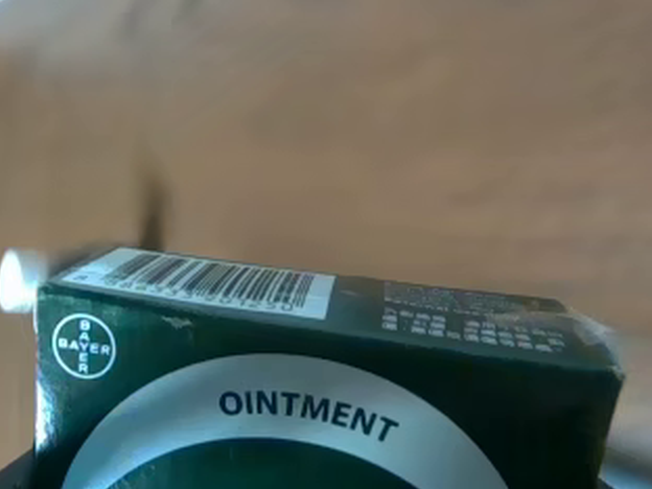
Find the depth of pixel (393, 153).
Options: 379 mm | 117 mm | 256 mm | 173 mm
379 mm
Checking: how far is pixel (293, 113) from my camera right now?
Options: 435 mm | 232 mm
435 mm
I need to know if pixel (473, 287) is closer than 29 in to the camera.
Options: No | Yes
Yes
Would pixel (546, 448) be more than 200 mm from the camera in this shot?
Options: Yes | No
No
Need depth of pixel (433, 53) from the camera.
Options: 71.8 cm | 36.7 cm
36.7 cm
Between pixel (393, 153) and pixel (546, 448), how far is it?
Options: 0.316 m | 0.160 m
0.316 m
